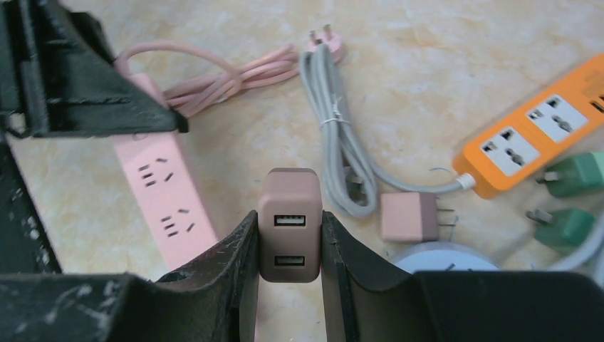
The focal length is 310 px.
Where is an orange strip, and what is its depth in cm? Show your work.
Location: (534, 132)
Edge pixels: (524, 103), (559, 155)
Apparent size = √((559 − 524)² + (155 − 103)²) = 63 px
Physical size ≈ 5.1 cm
Distance from the camera = focal length × physical size / apparent size = 310 × 5.1 / 63 = 25.1 cm
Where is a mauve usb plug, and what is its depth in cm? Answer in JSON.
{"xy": [288, 226], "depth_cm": 12.4}
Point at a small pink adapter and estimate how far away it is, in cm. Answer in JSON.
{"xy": [409, 216], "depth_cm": 25.4}
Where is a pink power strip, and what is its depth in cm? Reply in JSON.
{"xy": [171, 206], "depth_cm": 23.3}
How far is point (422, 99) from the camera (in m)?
0.311
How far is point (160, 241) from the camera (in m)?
0.234
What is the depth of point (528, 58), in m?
0.306
